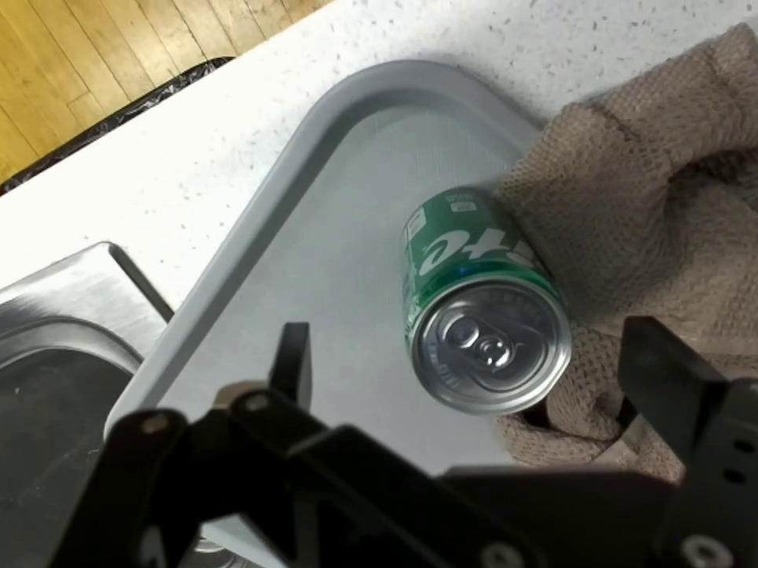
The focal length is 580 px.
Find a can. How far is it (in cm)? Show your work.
Position in the image: (487, 322)
Edge pixels: (404, 322), (551, 282)
Size in pixels = √((551 - 404)² + (322 - 282)²) = 152 px
Actual size ≈ 5.0 cm
Depth = focal length · actual size / size in pixels = 580 · 5.0 / 152 = 19.1 cm
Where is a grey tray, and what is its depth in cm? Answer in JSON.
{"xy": [410, 132], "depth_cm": 26.7}
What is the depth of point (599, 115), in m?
0.23
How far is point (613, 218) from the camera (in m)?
0.22
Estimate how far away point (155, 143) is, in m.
0.28
